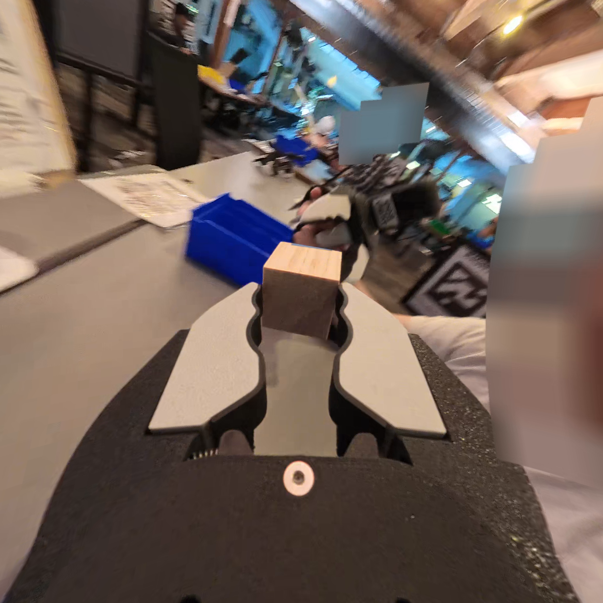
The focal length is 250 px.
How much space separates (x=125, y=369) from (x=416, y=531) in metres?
0.37

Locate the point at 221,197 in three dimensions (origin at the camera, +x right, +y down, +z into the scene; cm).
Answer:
(-19.0, -24.6, 60.0)

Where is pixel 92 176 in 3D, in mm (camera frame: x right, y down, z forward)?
(-473, -282, 573)

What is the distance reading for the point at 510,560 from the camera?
0.04 m

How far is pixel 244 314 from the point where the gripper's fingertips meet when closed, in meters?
0.05

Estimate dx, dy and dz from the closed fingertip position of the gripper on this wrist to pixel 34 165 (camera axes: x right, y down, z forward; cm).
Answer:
(-29.2, -14.1, 13.3)

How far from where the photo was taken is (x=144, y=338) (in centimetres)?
35.9

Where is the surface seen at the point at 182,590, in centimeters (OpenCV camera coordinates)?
(-1.7, 4.2, 3.7)

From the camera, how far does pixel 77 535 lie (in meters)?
0.04

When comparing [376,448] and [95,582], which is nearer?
[95,582]

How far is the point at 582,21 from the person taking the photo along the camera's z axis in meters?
3.01

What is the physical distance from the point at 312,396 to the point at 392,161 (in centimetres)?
235.5

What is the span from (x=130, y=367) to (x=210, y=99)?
19.478ft

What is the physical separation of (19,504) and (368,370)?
0.31m

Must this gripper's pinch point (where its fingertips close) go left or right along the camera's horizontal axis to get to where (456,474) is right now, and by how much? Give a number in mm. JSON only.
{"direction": "right", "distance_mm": 34}

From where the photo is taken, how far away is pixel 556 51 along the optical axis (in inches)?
132.02

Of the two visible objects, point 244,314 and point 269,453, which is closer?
point 244,314

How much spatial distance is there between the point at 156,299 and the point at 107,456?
1.359 ft

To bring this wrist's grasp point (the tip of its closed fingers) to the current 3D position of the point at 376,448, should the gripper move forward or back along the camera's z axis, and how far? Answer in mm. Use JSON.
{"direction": "back", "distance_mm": 86}

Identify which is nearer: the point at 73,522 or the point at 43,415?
the point at 73,522

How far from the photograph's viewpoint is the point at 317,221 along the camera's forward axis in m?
0.25

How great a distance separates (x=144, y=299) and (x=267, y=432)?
28.2 centimetres

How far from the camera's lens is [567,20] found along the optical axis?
122.75 inches

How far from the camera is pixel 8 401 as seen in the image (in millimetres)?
243

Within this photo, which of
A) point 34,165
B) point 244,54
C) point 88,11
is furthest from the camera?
point 244,54

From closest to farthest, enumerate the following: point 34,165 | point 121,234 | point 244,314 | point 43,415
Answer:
point 244,314 < point 43,415 < point 34,165 < point 121,234

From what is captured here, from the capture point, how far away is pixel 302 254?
13.9cm
